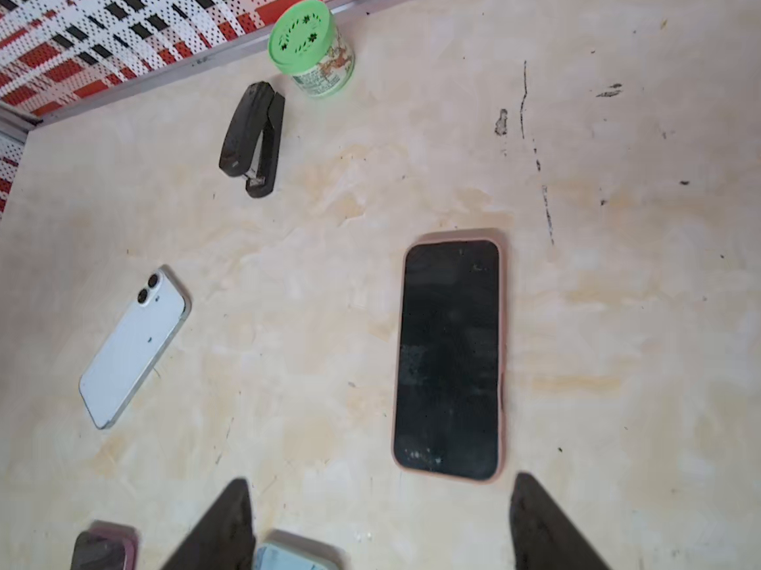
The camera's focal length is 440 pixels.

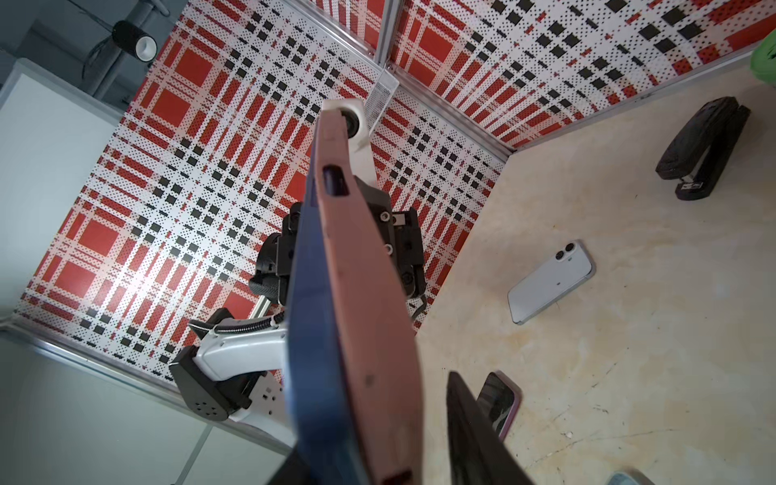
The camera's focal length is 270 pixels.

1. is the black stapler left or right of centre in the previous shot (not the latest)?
left
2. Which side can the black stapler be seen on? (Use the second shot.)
right
